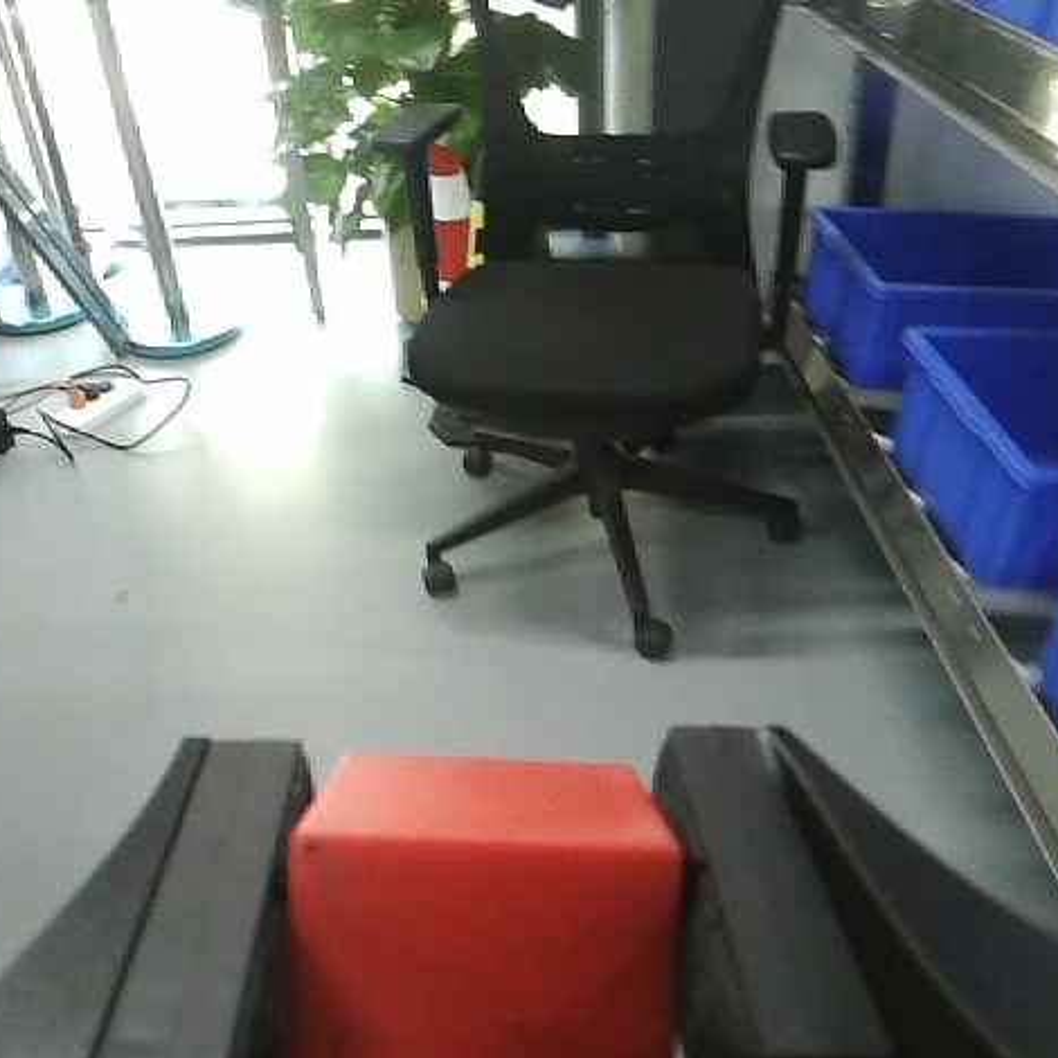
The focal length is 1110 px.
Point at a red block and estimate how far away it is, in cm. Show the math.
Pixel: (487, 906)
Edge pixels: (291, 917), (676, 917)
Span in pixels = 676 - 291 = 385 px
Actual span ~ 3.2 cm
Depth = focal length * actual span / span in pixels = 1110 * 3.2 / 385 = 9.2 cm
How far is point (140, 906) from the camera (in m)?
0.08
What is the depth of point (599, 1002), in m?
0.10
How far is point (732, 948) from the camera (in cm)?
8.1
